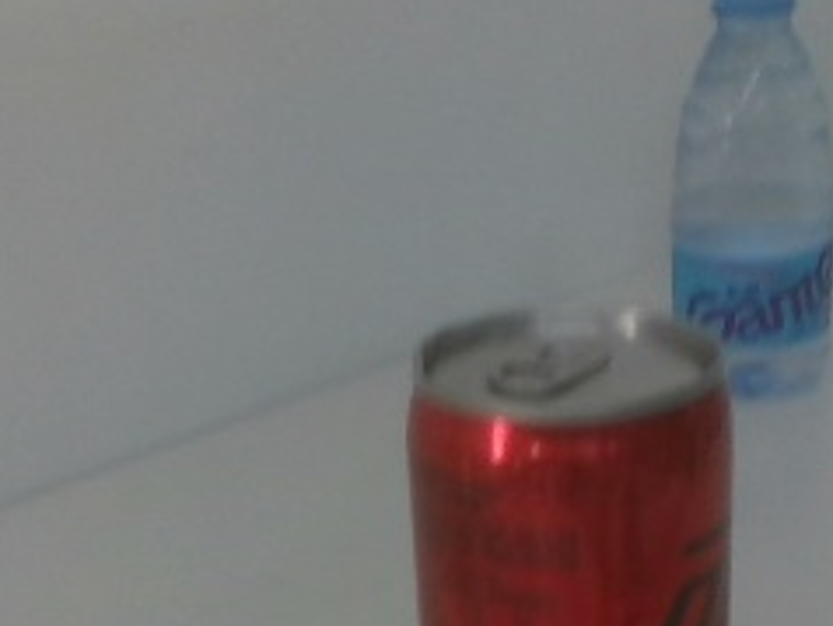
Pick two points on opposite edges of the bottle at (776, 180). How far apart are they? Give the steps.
Physical size ≈ 6.0 cm
Opposite edges: (677, 180), (831, 180)
Size in the image = 831 − 677 = 154 px
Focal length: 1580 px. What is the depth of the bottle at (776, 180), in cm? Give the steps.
Depth = focal length × physical size / size in the image = 1580 × 6.0 / 154 = 61.6 cm
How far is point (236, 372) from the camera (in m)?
0.69
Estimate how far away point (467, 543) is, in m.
0.25
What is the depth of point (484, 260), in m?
0.77
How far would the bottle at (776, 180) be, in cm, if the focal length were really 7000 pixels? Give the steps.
Depth = focal length × physical size / size in the image = 7000 × 6.0 / 154 = 272.7 cm
